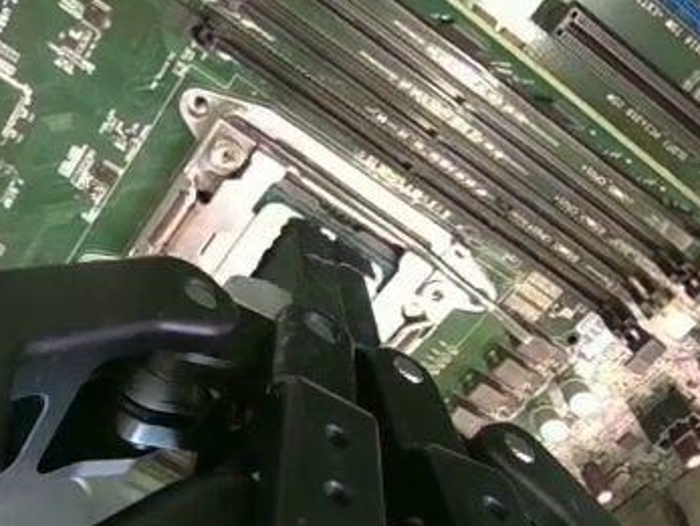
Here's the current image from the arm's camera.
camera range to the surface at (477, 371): 242 mm
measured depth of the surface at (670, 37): 205 mm
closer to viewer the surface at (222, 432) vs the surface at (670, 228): the surface at (222, 432)
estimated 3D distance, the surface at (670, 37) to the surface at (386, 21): 69 mm
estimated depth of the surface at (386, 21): 195 mm
